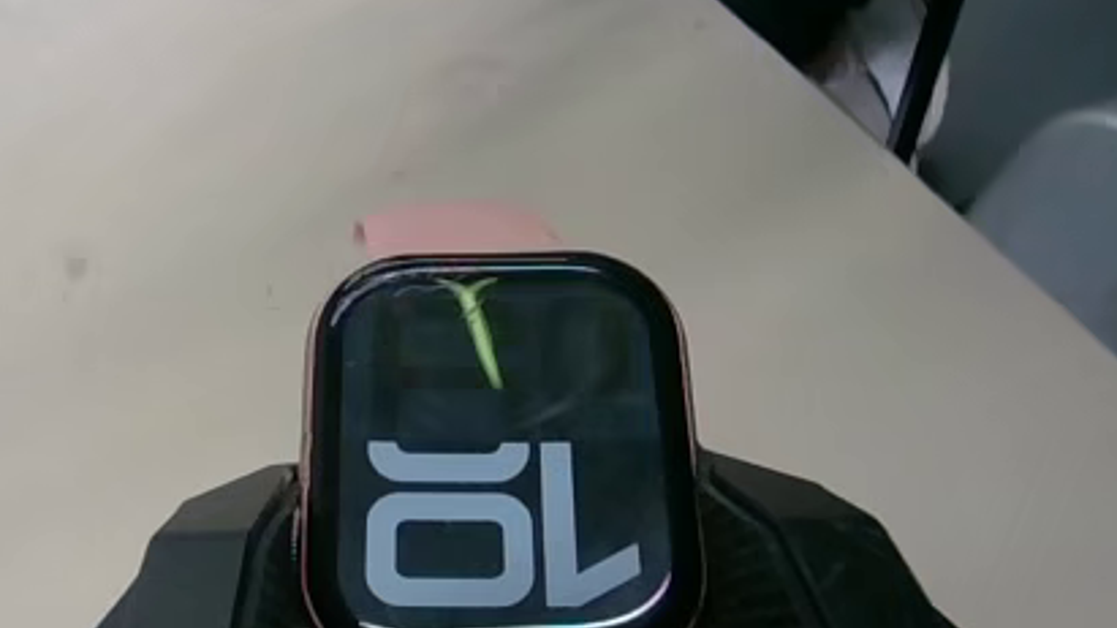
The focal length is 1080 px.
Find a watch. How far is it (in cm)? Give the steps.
Location: (504, 572)
Edge pixels: (311, 622), (694, 622)
Apparent span = 694 - 311 = 383 px
Physical span ~ 3.0 cm
Distance from the camera = focal length * physical span / apparent span = 1080 * 3.0 / 383 = 8.5 cm
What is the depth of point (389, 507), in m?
0.090
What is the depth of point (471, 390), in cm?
9.4
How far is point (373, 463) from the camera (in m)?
0.092
